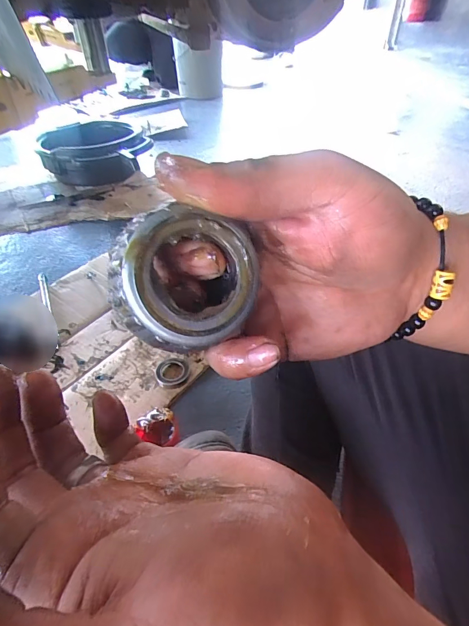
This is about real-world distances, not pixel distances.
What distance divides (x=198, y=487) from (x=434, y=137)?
1892 mm

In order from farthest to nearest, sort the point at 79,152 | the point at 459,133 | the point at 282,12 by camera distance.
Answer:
1. the point at 459,133
2. the point at 79,152
3. the point at 282,12

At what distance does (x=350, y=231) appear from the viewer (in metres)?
0.133

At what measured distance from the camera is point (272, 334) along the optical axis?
0.555 feet

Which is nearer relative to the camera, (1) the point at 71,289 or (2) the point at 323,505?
(2) the point at 323,505

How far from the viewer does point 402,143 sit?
154.3 centimetres

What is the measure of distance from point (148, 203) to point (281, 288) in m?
1.161

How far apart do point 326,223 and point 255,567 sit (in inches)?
4.25

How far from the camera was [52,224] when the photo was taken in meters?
1.120

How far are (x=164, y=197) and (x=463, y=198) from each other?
95.8cm

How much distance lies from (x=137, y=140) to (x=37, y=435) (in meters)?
1.330

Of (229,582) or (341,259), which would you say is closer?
(229,582)

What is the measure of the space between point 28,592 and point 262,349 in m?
0.099

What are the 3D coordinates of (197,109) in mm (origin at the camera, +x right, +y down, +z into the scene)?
(-203, -1118, 2031)

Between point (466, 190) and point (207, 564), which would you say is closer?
point (207, 564)

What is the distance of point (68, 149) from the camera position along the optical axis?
1193mm

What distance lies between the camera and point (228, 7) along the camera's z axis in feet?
2.214

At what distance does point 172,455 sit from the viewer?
6.53 inches

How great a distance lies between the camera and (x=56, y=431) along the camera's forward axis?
165mm

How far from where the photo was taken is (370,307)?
6.49 inches

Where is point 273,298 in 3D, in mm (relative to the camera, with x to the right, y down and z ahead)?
(18, -7, 170)

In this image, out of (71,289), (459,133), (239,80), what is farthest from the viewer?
(239,80)

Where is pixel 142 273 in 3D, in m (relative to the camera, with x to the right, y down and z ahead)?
(-0.029, -0.013, 0.118)
